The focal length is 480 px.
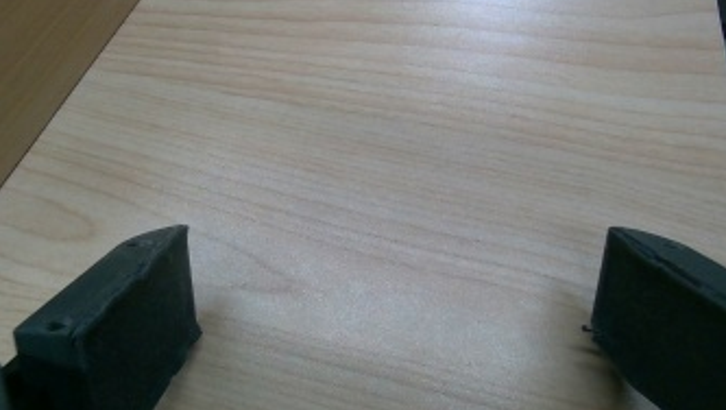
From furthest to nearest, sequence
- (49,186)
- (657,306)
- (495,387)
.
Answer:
1. (49,186)
2. (495,387)
3. (657,306)

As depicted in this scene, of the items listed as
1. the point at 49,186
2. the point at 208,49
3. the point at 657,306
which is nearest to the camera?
the point at 657,306

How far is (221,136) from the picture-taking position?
0.409 ft

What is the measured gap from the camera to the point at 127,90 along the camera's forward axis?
0.133 m

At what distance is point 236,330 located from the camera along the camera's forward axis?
99 mm

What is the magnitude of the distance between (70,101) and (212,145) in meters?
0.045

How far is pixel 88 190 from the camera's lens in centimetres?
11.6

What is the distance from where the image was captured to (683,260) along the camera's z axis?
7.2cm

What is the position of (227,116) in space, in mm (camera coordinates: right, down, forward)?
(-37, -24, 128)

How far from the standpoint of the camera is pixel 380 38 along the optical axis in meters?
0.144

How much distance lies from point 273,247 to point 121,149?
0.166ft

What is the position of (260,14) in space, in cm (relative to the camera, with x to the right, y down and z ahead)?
(-3.2, -5.9, 14.9)

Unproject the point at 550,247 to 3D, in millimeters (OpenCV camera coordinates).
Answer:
(43, 10, 109)

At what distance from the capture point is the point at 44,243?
10.9 cm

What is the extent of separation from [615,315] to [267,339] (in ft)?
0.218

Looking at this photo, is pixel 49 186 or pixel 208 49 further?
pixel 208 49

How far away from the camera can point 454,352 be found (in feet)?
0.319

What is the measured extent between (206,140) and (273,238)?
0.115ft

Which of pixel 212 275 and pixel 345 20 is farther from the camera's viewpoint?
pixel 345 20

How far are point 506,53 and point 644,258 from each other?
85 millimetres

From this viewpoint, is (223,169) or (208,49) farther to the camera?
(208,49)

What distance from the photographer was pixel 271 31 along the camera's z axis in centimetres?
14.5

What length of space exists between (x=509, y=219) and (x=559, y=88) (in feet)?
0.152
